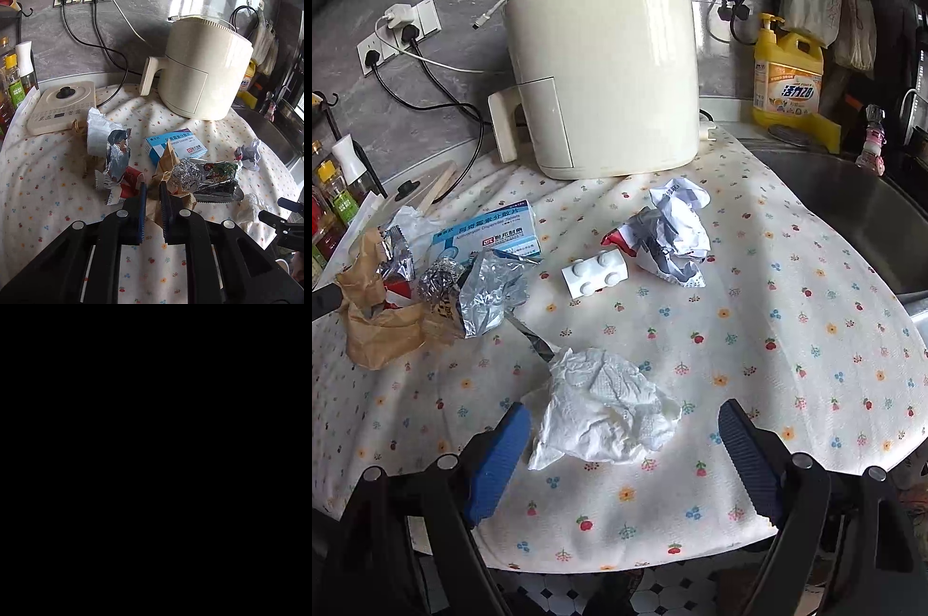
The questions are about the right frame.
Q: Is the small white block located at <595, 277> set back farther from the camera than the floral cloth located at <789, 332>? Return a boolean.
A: True
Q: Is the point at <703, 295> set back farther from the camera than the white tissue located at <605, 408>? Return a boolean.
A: True
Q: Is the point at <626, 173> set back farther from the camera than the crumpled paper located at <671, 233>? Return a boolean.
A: True
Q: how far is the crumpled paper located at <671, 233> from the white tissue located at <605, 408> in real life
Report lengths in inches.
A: 4.2 inches
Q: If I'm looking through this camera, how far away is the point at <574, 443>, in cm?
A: 13.1 centimetres
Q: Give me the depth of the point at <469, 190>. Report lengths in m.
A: 0.353 metres
